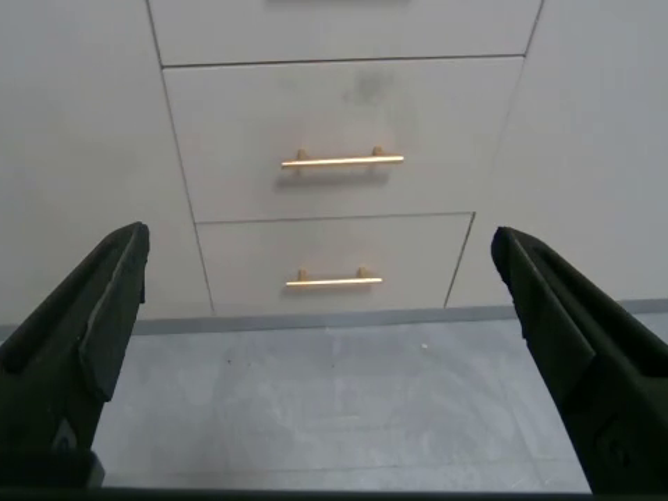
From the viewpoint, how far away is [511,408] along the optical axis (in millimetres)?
816

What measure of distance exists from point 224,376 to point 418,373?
0.353 meters

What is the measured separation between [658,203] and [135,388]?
91.8 centimetres

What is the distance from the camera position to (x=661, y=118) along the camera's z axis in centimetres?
63.7

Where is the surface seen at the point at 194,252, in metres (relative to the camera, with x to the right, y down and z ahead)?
(-0.221, 0.003, 0.702)

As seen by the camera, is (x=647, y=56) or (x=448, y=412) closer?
(x=647, y=56)

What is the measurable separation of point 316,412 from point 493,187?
463 millimetres

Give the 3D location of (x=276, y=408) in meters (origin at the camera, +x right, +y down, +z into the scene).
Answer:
(-0.100, 0.272, 0.779)

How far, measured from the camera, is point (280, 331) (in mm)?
894

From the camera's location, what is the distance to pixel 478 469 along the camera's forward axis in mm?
736

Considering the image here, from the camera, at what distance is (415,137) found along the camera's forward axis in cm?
60.4

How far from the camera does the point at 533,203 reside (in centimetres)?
71.5

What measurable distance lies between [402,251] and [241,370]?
365 mm

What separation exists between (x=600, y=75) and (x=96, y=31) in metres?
0.585

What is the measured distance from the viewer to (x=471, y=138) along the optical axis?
0.616 meters

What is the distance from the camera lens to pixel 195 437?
0.737 m

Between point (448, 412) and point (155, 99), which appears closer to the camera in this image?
point (155, 99)

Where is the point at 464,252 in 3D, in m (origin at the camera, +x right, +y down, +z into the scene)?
(0.213, 0.003, 0.777)

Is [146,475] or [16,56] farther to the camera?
[146,475]

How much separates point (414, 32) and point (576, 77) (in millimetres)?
218

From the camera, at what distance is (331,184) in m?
0.639
